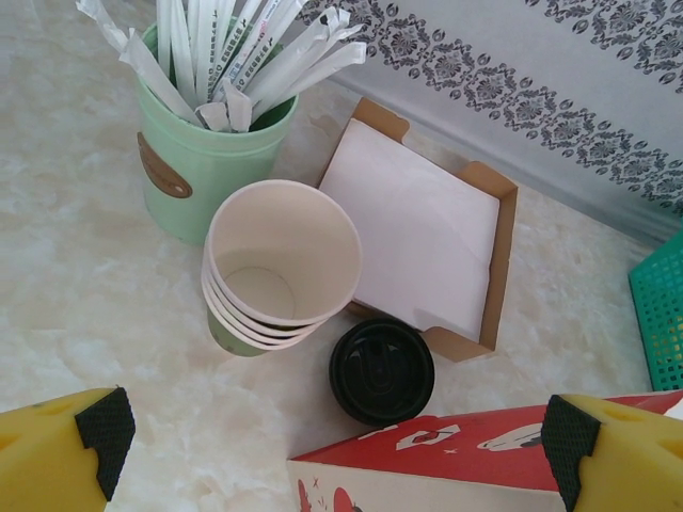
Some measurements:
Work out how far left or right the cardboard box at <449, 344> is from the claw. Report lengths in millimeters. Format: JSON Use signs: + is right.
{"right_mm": 105}
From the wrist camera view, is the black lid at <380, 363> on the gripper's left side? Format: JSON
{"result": false}
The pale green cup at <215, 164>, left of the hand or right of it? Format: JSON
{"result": "left"}
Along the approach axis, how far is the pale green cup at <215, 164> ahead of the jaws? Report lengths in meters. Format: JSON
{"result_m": 0.204}
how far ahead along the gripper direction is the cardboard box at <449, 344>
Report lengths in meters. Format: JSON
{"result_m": 0.248}
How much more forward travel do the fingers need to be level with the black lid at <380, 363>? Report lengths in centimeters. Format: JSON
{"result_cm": 22.4}
